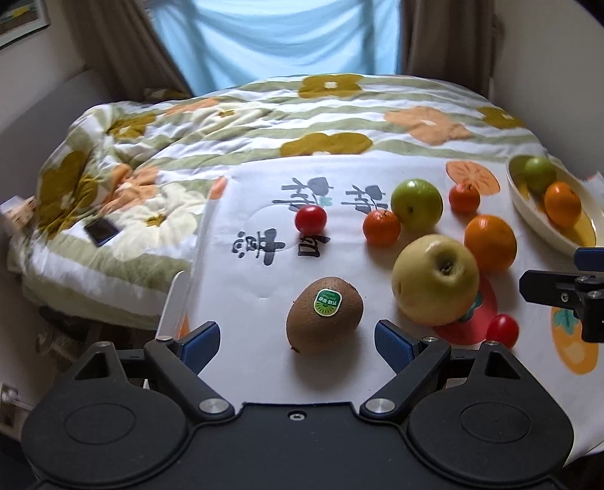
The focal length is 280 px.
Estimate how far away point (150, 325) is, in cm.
56.2
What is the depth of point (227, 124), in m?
0.876
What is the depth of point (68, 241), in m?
0.592
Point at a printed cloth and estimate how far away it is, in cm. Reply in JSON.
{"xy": [249, 271], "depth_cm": 26.6}
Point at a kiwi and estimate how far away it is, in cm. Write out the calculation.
Location: (325, 314)
Edges: (287, 337), (357, 291)
Apparent size = √((357 - 287)² + (337 - 291)²) = 84 px
Physical size ≈ 6.1 cm
Depth = focal length × physical size / apparent size = 280 × 6.1 / 84 = 20.3 cm
